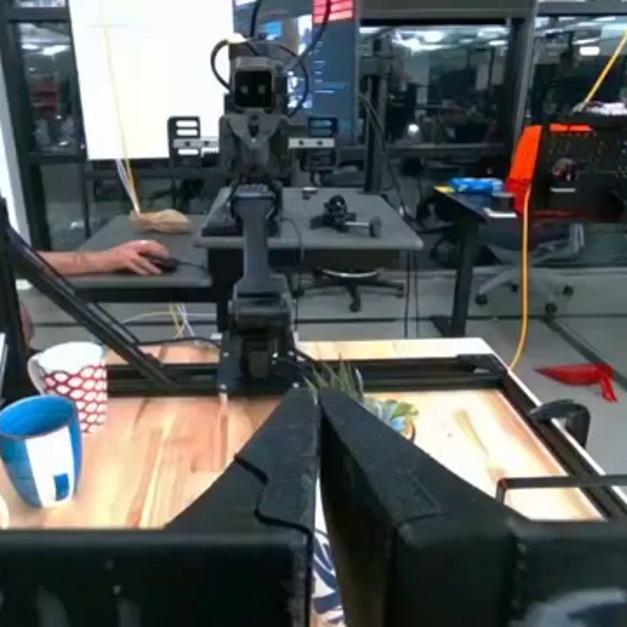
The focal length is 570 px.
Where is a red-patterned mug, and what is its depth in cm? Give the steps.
Location: (68, 366)
Edge pixels: (38, 390), (104, 386)
Apparent span = √((104 - 38)² + (390 - 386)²) = 66 px
Real span ≈ 8.2 cm
Depth = focal length · real span / apparent span = 570 · 8.2 / 66 = 70.8 cm
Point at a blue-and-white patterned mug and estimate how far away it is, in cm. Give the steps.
Location: (37, 432)
Edge pixels: (30, 397), (52, 505)
Apparent span = √((52 - 30)² + (505 - 397)²) = 110 px
Real span ≈ 11.8 cm
Depth = focal length · real span / apparent span = 570 · 11.8 / 110 = 61.1 cm
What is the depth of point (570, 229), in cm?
343.9
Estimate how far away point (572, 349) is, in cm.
293.4
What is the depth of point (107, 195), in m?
3.380
